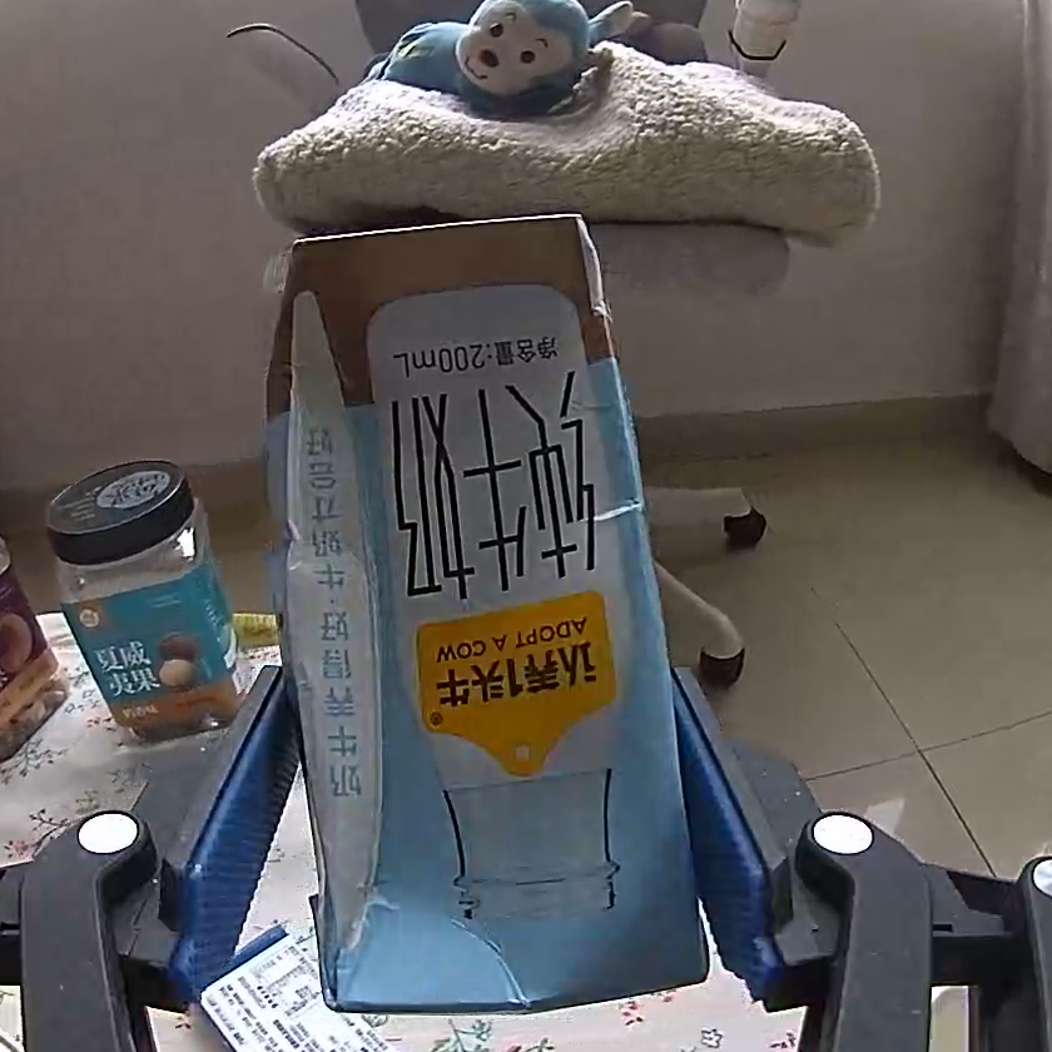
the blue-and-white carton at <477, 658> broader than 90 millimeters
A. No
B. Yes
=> A
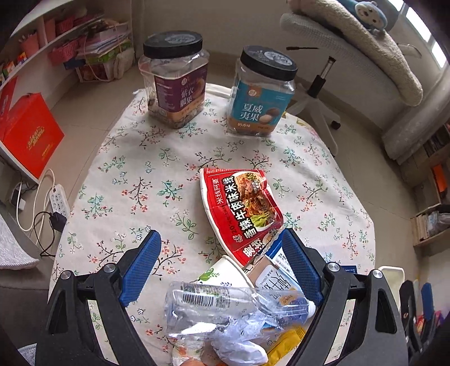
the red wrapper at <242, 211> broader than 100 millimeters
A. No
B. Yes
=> A
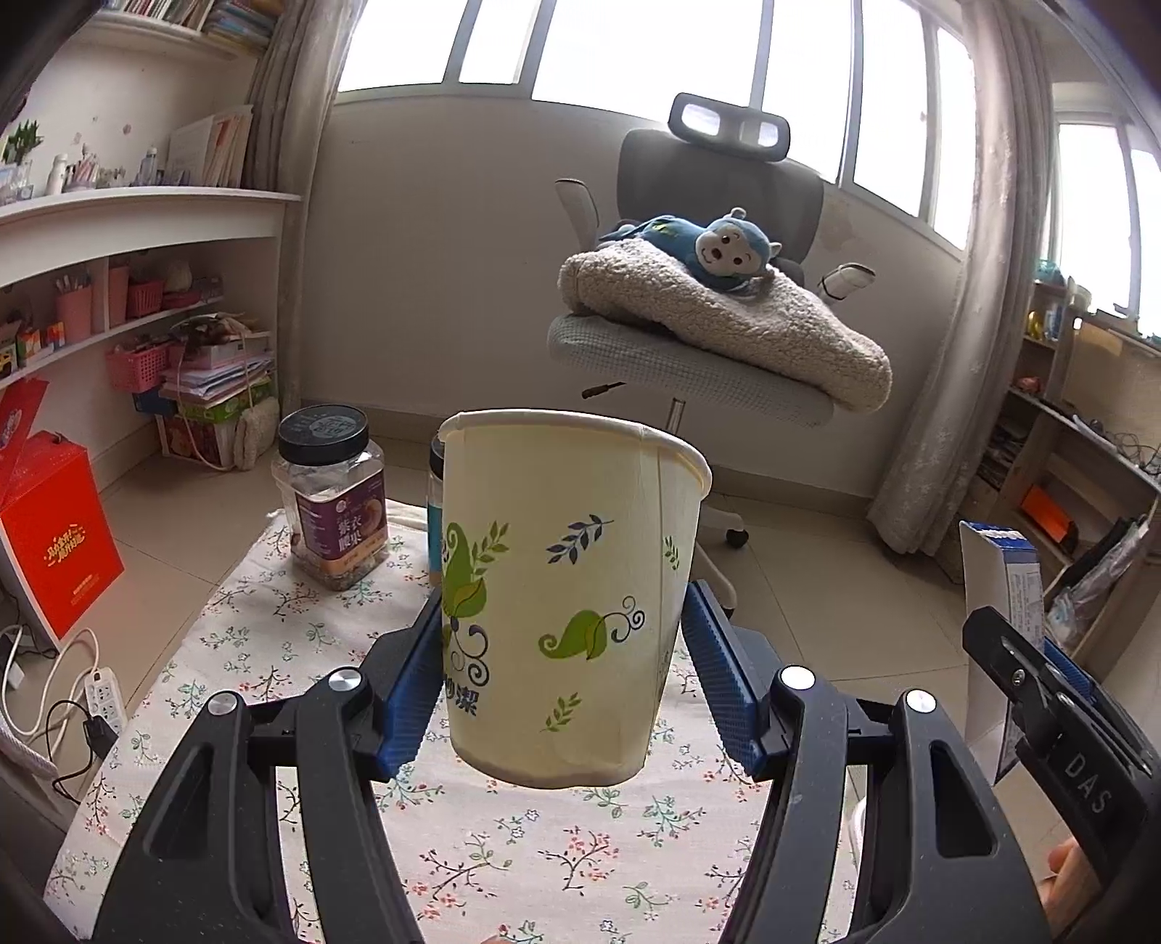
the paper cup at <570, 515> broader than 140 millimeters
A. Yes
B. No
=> B
